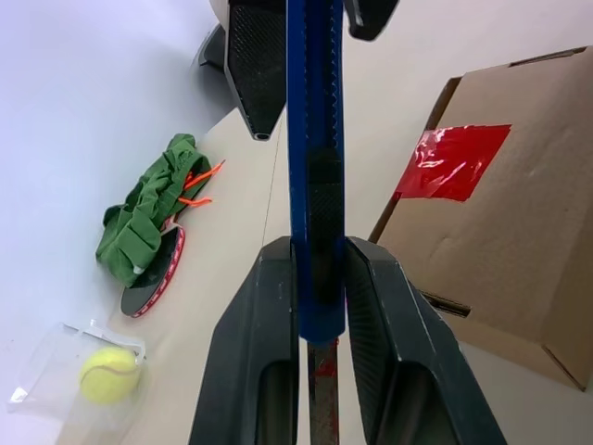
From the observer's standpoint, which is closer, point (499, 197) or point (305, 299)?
point (305, 299)

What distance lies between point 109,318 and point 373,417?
651 millimetres

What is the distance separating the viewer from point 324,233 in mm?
91

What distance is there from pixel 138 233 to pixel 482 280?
56.1 cm

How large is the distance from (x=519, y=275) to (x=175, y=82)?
35.96 inches

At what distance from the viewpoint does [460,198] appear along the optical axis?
6.61 inches

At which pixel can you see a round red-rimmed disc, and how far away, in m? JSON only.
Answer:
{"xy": [153, 279], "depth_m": 0.555}

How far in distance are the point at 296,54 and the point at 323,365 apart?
80 millimetres

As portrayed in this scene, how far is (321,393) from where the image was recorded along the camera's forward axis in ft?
0.326

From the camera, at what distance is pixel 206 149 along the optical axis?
77.7 cm

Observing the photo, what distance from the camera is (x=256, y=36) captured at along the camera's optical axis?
131 millimetres

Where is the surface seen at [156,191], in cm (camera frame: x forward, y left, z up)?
(62.9, 24.2, 5.6)

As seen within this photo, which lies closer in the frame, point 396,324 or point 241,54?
point 396,324

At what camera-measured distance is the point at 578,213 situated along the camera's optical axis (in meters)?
0.131

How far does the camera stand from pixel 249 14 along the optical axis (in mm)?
129

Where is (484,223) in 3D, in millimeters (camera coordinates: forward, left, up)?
(153, -79, 0)

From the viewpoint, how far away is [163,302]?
51.6 centimetres

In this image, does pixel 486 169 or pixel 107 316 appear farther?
pixel 107 316
